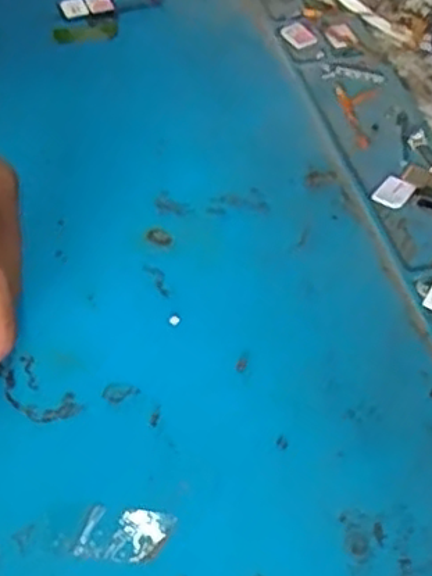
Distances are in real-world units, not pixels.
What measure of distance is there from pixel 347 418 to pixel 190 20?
0.615 feet

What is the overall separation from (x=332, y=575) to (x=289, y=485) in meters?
0.022

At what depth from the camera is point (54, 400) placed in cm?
18.3

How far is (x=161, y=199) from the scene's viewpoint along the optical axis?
23.5 centimetres

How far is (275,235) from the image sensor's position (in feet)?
0.744

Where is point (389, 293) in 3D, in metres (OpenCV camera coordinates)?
(0.046, 0.002, 0.212)

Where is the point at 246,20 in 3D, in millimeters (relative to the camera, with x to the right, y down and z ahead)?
(11, -101, 311)

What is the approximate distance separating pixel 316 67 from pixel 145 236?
101 mm

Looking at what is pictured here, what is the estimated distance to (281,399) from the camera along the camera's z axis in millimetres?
187

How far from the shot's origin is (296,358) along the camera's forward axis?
7.64 inches

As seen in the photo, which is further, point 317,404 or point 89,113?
point 89,113

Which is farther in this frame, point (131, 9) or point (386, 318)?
point (131, 9)

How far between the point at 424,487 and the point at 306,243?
7.9 centimetres

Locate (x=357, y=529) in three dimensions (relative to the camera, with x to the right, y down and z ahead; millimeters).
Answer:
(30, 51, 163)

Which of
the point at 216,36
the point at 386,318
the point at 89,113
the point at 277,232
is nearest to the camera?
the point at 386,318

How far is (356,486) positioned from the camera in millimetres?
171

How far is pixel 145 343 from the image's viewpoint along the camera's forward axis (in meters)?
0.198

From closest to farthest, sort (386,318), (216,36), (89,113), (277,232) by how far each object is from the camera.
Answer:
(386,318)
(277,232)
(89,113)
(216,36)

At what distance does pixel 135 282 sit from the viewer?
212 millimetres

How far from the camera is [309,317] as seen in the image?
0.204 meters

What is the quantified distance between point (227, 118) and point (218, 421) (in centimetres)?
12.1

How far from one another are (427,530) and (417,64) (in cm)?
18.3

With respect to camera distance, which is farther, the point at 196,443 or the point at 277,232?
the point at 277,232
